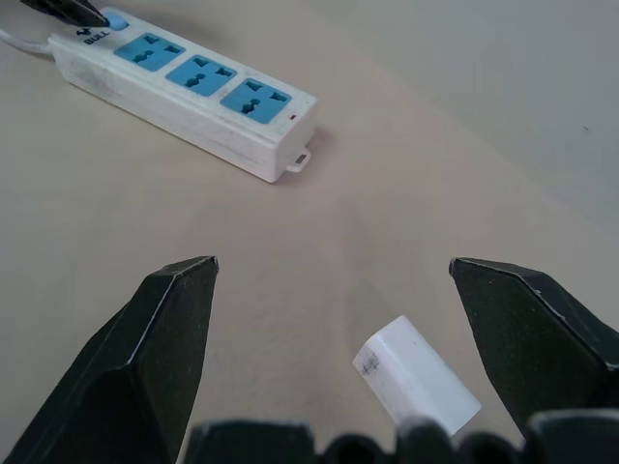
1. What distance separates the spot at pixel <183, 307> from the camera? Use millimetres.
77 millimetres
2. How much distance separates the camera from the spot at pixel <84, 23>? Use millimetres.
245 millimetres
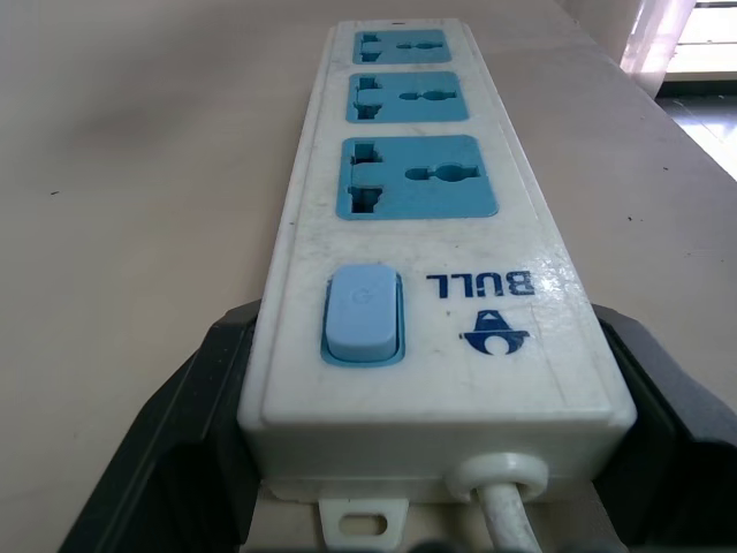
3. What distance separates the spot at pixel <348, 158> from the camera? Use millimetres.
107 millimetres
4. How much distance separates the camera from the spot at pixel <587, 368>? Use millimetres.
66 millimetres
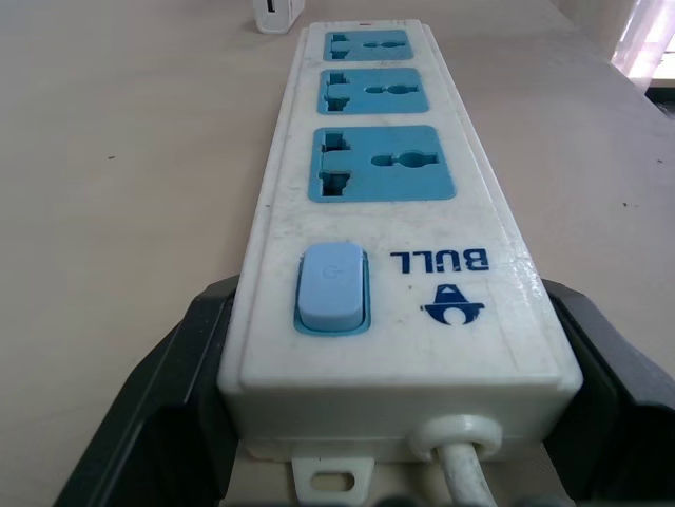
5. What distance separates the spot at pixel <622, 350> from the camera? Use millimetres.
64 millimetres
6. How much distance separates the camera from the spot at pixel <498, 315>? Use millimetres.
69 millimetres
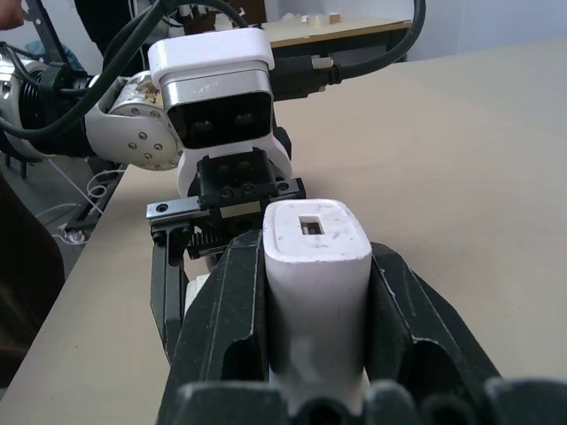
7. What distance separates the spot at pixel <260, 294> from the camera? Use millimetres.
66 millimetres
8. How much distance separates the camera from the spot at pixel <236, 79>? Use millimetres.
132 millimetres
